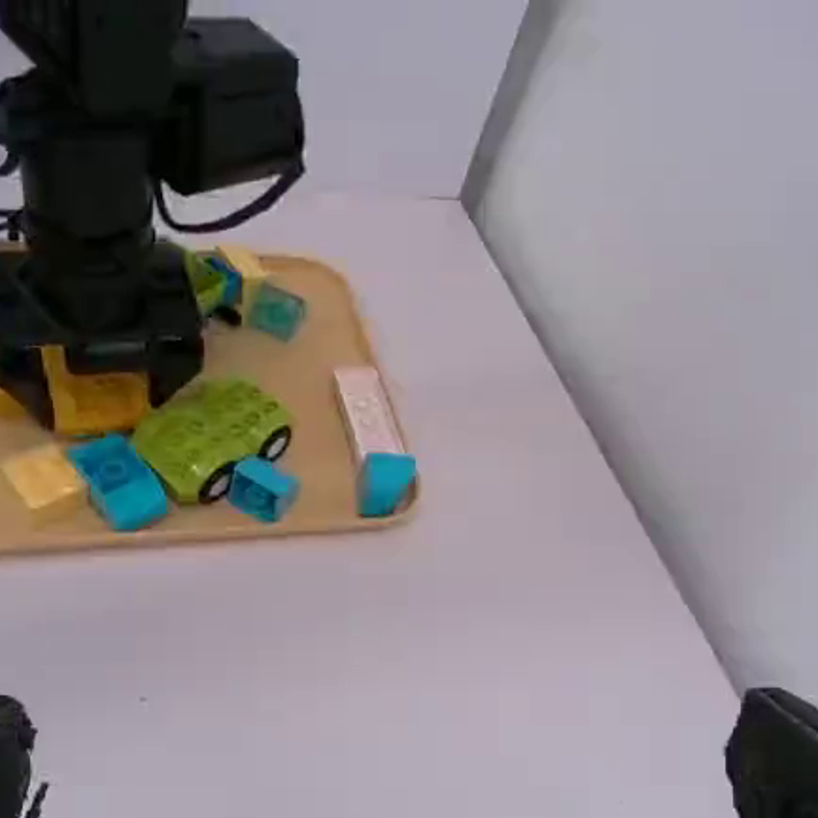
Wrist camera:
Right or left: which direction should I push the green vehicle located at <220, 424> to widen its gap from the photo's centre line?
left
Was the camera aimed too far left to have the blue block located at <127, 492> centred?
no
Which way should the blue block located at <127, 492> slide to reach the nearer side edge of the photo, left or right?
left
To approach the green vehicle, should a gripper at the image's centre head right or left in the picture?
left
